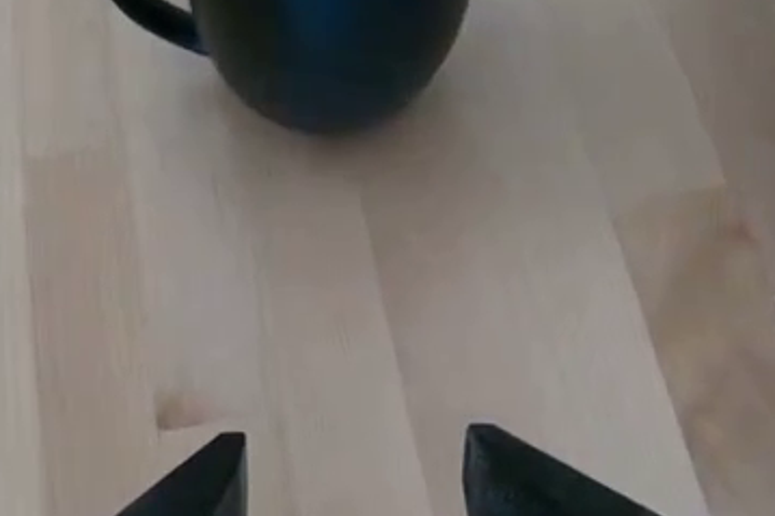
* **forward distance from the gripper tips along the gripper's pointing direction to the black mug:** 5.6 inches
* **gripper line to the black mug, vertical (wrist cam):** up 2.8 inches
